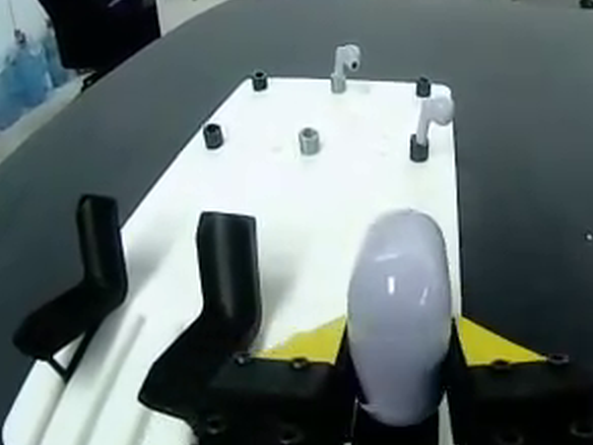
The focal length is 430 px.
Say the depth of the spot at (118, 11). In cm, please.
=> Approximately 196.5 cm.
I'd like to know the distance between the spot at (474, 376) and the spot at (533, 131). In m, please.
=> Roughly 0.227 m in a straight line.
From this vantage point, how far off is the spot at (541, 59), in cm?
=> About 33.8 cm.
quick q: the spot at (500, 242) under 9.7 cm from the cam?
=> no
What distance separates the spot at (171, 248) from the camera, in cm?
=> Roughly 19.1 cm from the viewpoint.
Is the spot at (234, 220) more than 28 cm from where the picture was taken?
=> no
